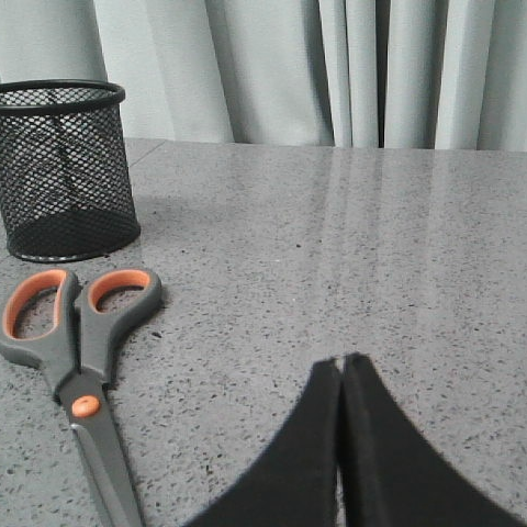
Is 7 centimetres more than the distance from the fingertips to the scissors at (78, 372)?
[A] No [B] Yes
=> [A] No
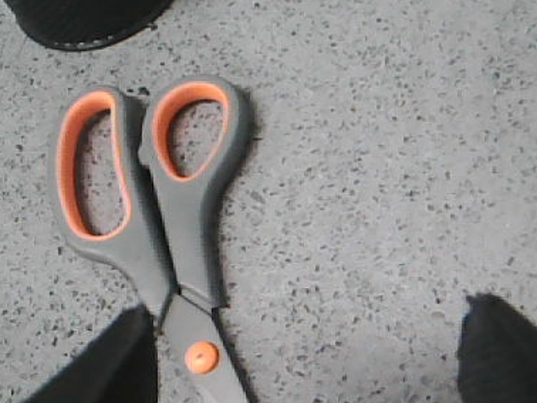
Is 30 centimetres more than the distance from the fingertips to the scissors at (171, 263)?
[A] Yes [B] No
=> [A] Yes
